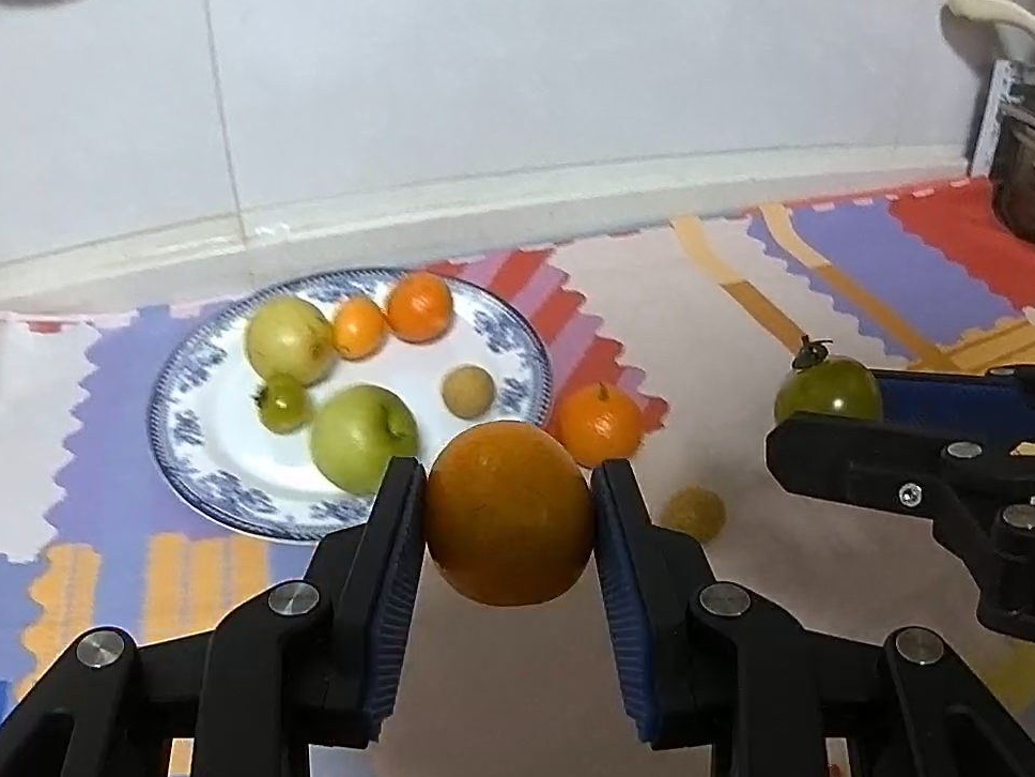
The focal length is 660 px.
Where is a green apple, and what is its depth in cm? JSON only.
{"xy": [364, 437], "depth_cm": 26.5}
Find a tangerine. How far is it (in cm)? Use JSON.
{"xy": [599, 421], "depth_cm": 29.1}
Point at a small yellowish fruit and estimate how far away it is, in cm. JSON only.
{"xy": [693, 512], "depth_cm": 25.5}
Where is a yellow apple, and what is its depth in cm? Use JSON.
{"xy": [289, 335], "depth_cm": 32.8}
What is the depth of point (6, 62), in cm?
29.7
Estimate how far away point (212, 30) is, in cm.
33.8
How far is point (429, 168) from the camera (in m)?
0.434
